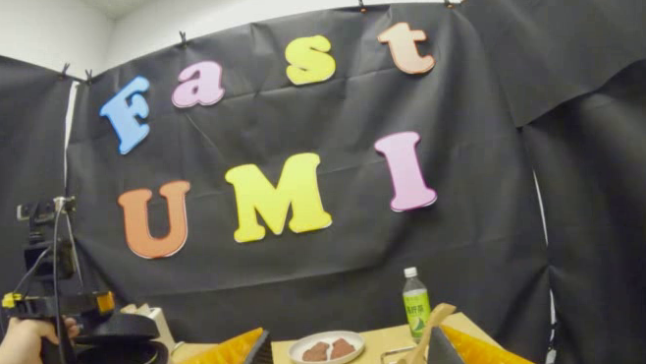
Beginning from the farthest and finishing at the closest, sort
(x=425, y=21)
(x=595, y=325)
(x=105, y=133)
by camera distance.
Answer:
(x=425, y=21), (x=105, y=133), (x=595, y=325)

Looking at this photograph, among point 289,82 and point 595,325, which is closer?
point 595,325

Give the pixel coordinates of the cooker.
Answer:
(112, 355)

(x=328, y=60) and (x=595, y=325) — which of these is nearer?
(x=595, y=325)

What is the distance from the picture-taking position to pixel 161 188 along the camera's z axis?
3.459 ft

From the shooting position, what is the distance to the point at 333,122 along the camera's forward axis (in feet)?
3.817

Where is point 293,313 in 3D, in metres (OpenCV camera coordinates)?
(-0.109, 0.504, 0.989)

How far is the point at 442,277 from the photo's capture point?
0.951 metres

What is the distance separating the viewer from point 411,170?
105.8cm

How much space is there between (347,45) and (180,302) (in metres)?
1.292

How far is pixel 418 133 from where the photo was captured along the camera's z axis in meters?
1.079

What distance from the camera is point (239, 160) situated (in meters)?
1.129

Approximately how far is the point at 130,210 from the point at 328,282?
0.778 meters

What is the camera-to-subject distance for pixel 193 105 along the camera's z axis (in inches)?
45.91

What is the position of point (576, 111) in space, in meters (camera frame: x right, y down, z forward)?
(0.731, -0.259, 0.678)

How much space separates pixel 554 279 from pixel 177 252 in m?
1.347

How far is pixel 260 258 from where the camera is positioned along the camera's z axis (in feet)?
3.433

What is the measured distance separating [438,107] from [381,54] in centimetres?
35.8
